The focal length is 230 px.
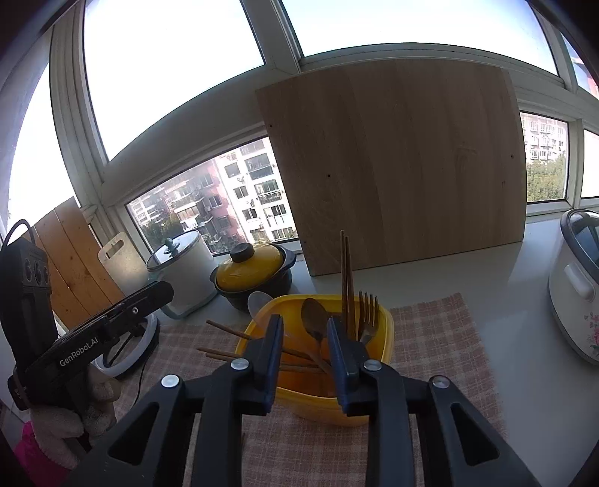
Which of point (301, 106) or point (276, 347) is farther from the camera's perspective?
point (301, 106)

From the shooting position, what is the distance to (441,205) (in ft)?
1.270

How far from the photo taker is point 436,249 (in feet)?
1.418

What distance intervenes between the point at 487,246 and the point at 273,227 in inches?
21.93

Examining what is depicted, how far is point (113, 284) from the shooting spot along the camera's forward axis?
22.34 inches

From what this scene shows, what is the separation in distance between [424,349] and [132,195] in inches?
33.12

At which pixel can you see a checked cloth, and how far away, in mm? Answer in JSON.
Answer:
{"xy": [438, 329], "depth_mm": 303}

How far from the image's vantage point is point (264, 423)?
26.3 centimetres

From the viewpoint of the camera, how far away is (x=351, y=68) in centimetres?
29.5

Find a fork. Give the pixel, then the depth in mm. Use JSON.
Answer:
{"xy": [368, 310], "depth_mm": 221}

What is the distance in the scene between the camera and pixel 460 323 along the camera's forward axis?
291 millimetres

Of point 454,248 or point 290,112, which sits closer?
point 290,112

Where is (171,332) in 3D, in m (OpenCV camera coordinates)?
(-0.319, 0.176, 0.482)

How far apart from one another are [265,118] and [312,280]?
0.350m

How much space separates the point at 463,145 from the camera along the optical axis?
0.319 metres

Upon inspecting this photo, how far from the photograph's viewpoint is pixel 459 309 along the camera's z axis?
0.311 meters

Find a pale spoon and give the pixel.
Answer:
(258,302)

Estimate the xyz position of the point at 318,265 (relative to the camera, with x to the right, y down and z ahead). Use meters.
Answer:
(0.036, 0.010, 0.501)

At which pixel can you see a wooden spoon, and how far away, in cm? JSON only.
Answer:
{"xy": [314, 319], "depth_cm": 25.3}

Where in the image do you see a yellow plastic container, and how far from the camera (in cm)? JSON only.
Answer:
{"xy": [385, 329], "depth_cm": 18.9}

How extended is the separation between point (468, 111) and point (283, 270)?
1.604 feet
